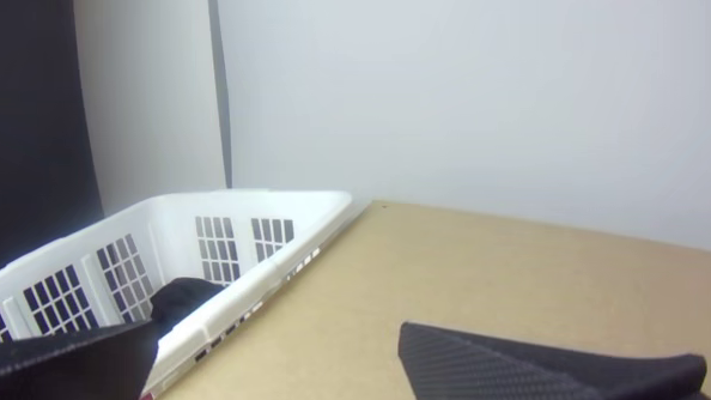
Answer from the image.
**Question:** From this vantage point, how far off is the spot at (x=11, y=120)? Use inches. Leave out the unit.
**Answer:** 30.0

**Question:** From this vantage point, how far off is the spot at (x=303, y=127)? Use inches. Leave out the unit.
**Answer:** 29.7

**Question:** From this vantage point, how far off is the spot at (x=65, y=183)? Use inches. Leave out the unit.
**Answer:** 37.2

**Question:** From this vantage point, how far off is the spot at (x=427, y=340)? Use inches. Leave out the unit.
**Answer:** 3.8

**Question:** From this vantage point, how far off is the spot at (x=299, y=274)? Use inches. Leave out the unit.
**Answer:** 15.1

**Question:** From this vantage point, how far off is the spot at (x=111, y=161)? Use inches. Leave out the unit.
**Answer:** 38.8

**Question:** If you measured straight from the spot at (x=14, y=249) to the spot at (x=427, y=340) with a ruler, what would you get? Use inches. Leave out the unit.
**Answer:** 45.1

